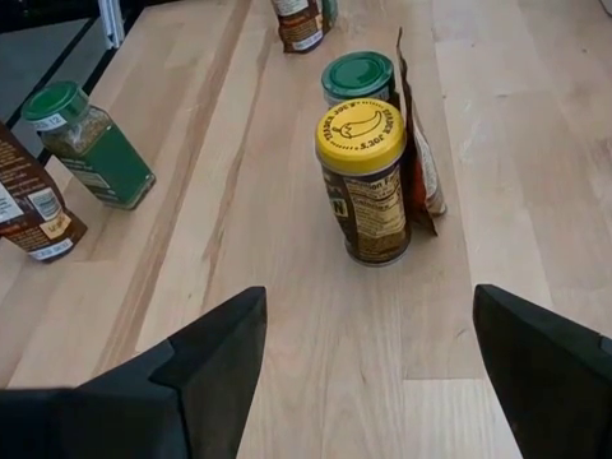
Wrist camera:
(1) If the frame were rotated by two half-turns, where would the yellow-lidded jar @ (364, 185) sit relative to the green-lidded jar @ (91, 143), left or right?
Solution: right
(2) If someone accidentally deleted half the image and the green-lidded jar @ (91, 143) vanished, which half went, right or left?
Solution: left
(3) After swapping the positions of the orange-brown packet @ (4, 185) and the yellow-lidded jar @ (364, 185) in an editor, which side of the orange-brown packet @ (4, 185) is the yellow-lidded jar @ (364, 185) on, right or left?
Solution: left
